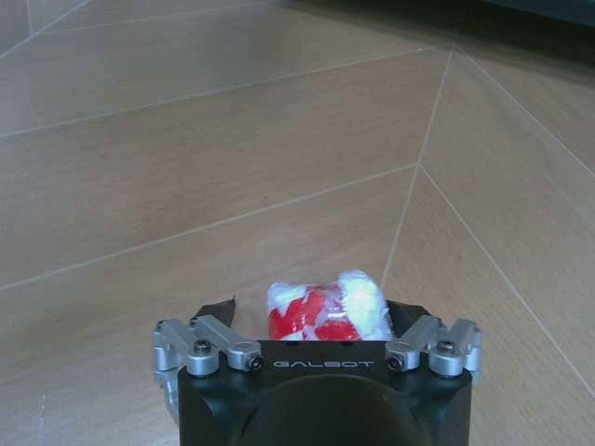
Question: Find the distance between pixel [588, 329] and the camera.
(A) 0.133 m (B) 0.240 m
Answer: B

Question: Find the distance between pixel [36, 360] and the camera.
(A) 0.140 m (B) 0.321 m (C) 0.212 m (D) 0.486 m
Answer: C

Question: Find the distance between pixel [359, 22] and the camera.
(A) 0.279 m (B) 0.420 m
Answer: B

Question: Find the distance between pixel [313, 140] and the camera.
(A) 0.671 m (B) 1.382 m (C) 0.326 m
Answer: C

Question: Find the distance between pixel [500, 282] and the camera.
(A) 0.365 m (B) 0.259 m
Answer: B

